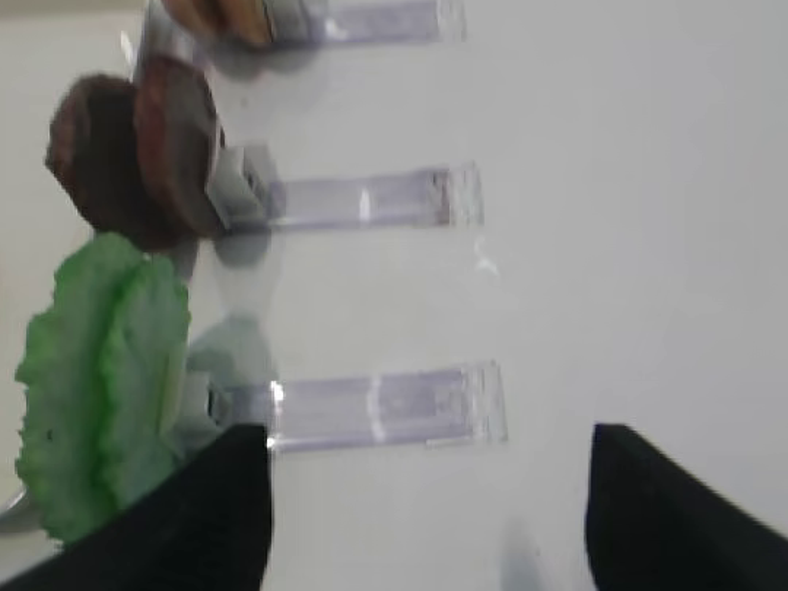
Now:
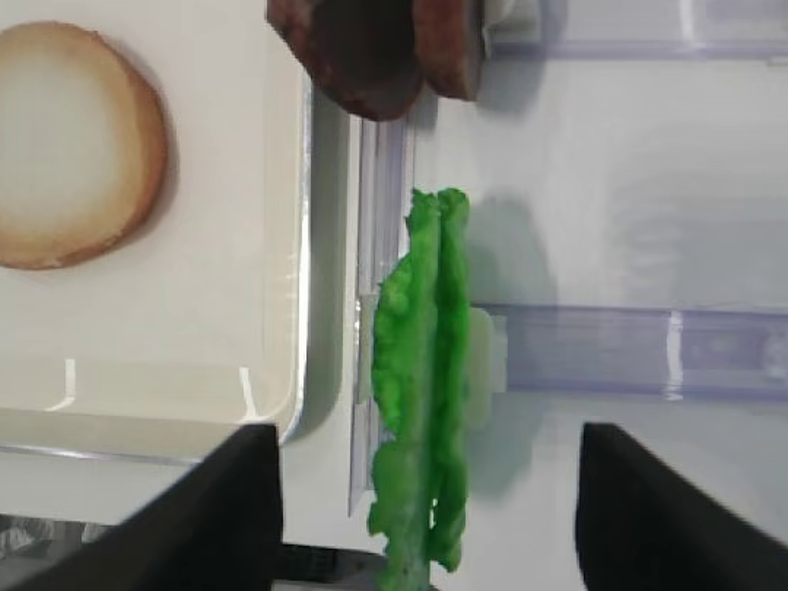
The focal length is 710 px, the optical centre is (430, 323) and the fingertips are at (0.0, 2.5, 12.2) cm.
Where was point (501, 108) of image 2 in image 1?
[239, 262]
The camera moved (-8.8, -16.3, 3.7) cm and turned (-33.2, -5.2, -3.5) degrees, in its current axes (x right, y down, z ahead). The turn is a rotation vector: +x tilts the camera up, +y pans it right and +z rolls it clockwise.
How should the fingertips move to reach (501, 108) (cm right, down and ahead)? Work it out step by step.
Match in image 1: (239, 262)
Lens distortion: small
Corrected for the turn = (239, 262) rotated by (33.2, 5.2, 3.5) degrees = (287, -240)
Shift in y = -240 - 108 = -348 px
Pixels from centre = -240 - 323 = -563 px
Depth = (focal length * move down - pixels from centre * move ahead) / shift = (710 * (-16.3) - (-563) * 3.7) / (-348) = (-11573 - (-2083.1)) / (-348) = -9489.9 / (-348) = 27.3 cm
Right of the camera = (x - centre x) * depth / focal length = (501 - 430) * 27.3 / 710 = 2.7 cm
Down from the camera = (y - centre y) * depth / focal length = (108 - 323) * 27.3 / 710 = -8.3 cm
Offset = (right, down, depth) - fingertips = (2.7, -8.3, 27.3) - (0.0, 2.5, 12.2) = (2.7, -10.8, 15.1) cm
If I closed now, would that point be between the fingertips? no
